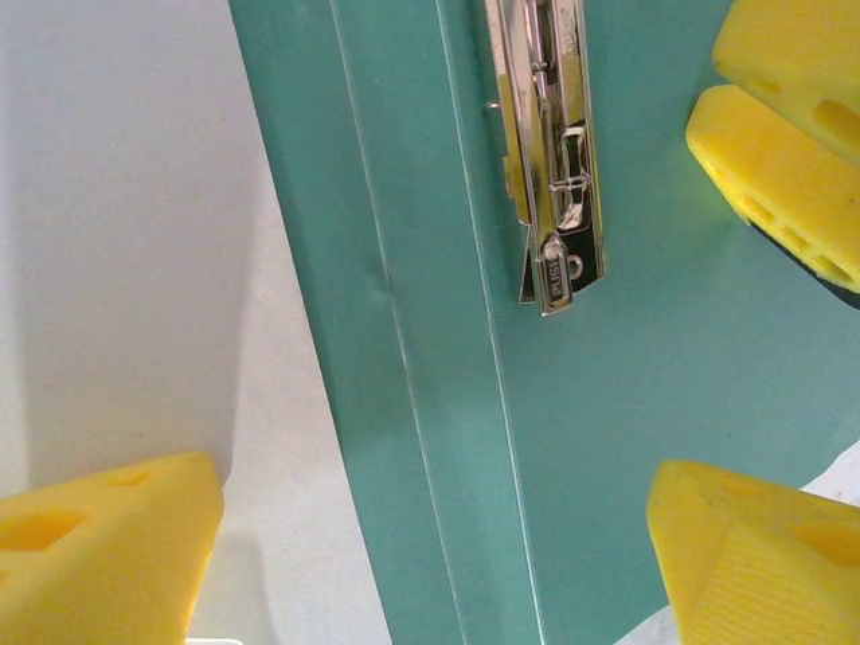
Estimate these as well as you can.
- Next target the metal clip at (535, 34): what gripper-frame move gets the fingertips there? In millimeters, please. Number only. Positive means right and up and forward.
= (+19, +71, +48)
